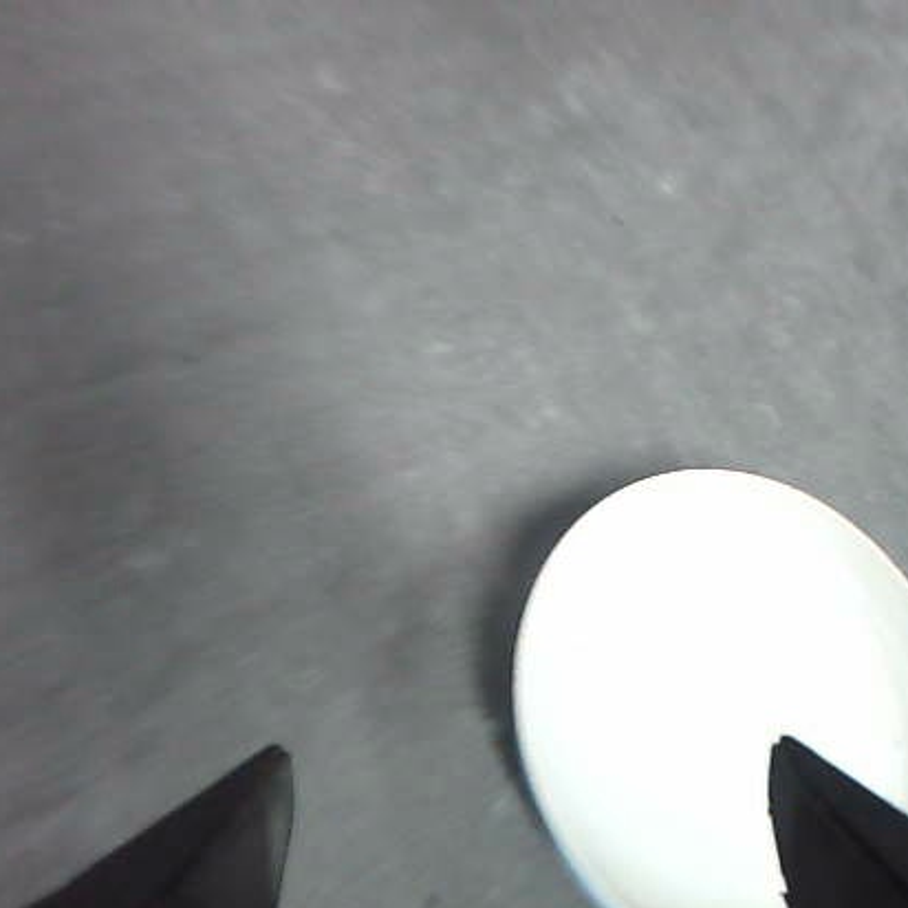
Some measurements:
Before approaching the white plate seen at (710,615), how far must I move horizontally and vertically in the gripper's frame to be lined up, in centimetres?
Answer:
8 cm right; 12 cm down
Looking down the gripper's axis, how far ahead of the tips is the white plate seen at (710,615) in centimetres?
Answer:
29 cm
